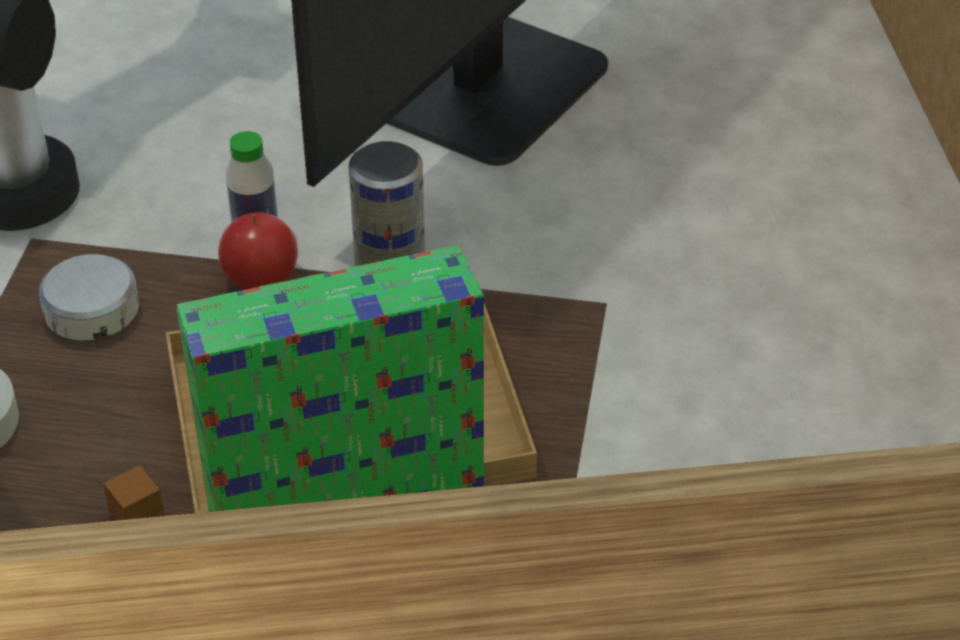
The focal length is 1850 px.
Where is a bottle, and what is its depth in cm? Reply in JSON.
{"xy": [249, 177], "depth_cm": 167.7}
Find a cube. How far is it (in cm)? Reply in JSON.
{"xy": [133, 496], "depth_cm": 146.6}
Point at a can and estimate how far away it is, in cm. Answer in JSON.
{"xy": [89, 297], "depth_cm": 163.2}
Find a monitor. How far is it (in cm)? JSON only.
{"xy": [408, 53], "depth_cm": 172.6}
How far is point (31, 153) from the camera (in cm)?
172.9
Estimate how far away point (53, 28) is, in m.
1.68
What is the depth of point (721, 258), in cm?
172.2
